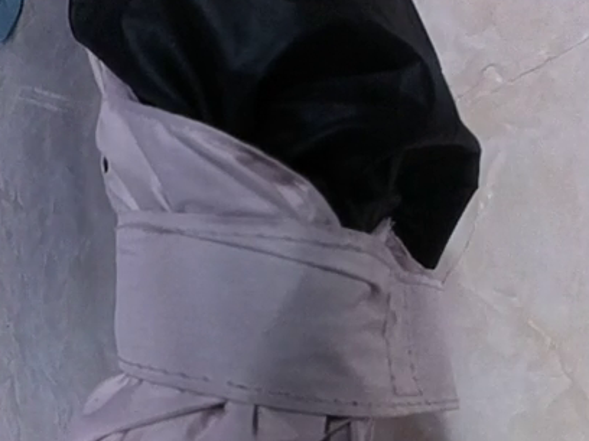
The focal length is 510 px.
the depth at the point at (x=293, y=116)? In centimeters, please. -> 7.2
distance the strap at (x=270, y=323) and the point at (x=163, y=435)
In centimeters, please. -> 2.2
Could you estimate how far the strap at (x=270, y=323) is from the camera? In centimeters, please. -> 6.8
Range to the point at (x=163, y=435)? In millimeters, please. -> 65
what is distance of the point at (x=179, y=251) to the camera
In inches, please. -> 2.8
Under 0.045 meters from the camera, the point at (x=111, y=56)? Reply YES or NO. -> NO.
